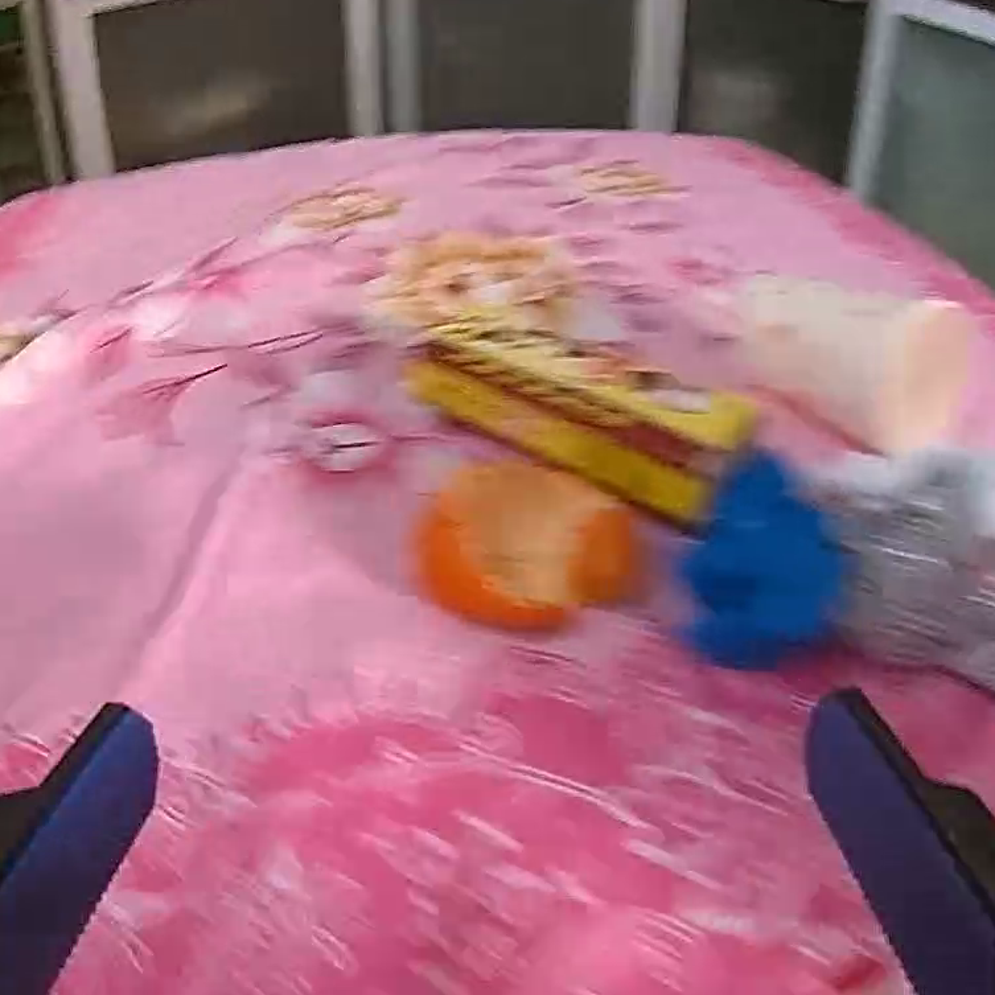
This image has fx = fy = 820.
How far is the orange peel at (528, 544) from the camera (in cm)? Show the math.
True span ~ 5.1 cm
Opposite edges: (501, 628), (554, 470)
Span in pixels = sqrt((554 - 501)**2 + (628 - 470)**2) = 167 px
Distance = focal length * true span / span in pixels = 820 * 5.1 / 167 = 25.0 cm
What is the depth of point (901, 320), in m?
0.264
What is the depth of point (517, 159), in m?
0.594
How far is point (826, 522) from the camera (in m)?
0.235
